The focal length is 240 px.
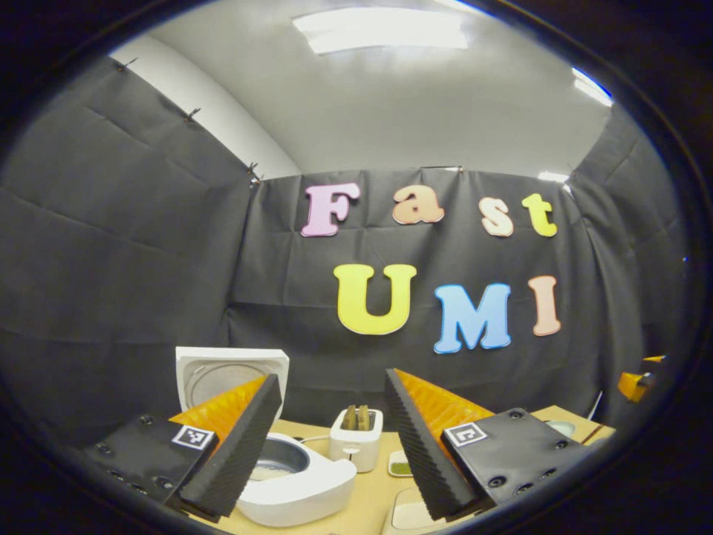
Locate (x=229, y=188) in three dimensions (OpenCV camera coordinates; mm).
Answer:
(-727, -534, 1173)

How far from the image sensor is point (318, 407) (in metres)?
0.853

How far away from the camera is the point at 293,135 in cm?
271.5

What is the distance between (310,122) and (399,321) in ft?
9.498

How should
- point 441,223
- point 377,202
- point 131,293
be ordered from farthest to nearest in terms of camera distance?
1. point 377,202
2. point 441,223
3. point 131,293

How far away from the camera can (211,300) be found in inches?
38.39

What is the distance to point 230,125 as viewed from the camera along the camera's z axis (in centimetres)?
190.7

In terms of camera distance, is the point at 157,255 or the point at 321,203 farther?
the point at 321,203

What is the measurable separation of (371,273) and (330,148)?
2.755m

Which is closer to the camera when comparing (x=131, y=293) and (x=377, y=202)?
(x=131, y=293)

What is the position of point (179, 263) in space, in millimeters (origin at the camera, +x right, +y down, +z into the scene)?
(-743, -23, 799)

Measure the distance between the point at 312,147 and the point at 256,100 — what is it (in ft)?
3.765

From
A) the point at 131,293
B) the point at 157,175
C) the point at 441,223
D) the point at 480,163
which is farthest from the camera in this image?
the point at 480,163

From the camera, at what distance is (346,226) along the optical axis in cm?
116.0

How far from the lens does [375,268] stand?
1.037 m

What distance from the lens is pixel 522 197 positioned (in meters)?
1.023

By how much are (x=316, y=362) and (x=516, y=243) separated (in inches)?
43.80

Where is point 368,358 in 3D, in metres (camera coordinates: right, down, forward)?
(0.054, 0.421, 0.905)

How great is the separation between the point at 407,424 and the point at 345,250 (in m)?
1.035

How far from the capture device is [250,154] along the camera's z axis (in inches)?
90.74

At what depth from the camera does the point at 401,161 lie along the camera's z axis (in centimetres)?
298.4

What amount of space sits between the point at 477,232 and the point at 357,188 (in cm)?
68.4
